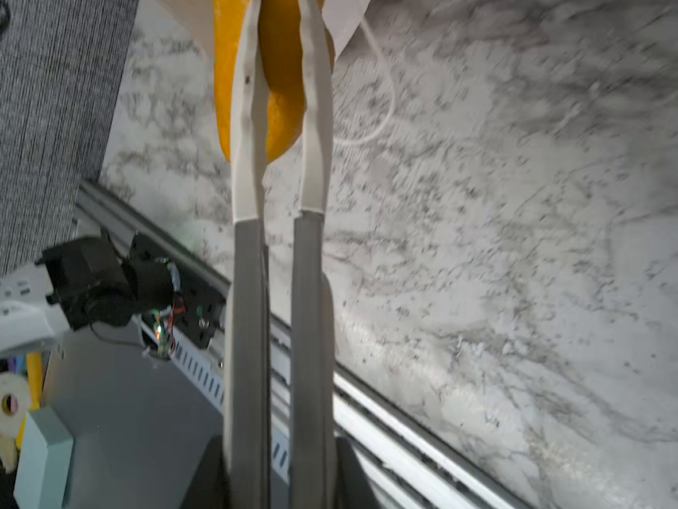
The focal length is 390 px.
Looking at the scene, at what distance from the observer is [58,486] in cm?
61.3

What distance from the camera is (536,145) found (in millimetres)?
293

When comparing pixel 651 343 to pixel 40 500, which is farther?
pixel 40 500

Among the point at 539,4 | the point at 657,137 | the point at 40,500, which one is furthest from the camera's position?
the point at 40,500

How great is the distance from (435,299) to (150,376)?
406 mm

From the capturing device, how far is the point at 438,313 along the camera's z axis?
32.5 centimetres

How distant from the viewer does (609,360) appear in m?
0.27

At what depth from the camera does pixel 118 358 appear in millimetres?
555

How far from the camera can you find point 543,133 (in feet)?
0.95

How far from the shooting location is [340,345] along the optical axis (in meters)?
0.37

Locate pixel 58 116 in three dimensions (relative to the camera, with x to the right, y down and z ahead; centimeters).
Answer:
(-46.0, -21.2, 56.9)

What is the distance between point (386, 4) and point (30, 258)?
2.220 ft

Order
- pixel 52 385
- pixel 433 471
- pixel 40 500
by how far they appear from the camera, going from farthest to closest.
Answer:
pixel 52 385 → pixel 40 500 → pixel 433 471

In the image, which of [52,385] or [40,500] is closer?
[40,500]

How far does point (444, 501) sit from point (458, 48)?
0.33 meters

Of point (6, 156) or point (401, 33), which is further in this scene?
point (6, 156)

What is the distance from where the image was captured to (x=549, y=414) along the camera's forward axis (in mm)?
289

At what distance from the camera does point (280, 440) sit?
1.297ft

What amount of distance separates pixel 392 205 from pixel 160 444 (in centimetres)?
43.1

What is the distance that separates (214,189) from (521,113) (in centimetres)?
32.8

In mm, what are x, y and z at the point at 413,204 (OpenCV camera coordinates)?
(60, -40, 335)

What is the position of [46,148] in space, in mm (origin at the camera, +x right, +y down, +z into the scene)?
(-482, -164, 570)

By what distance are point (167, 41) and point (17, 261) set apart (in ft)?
1.44
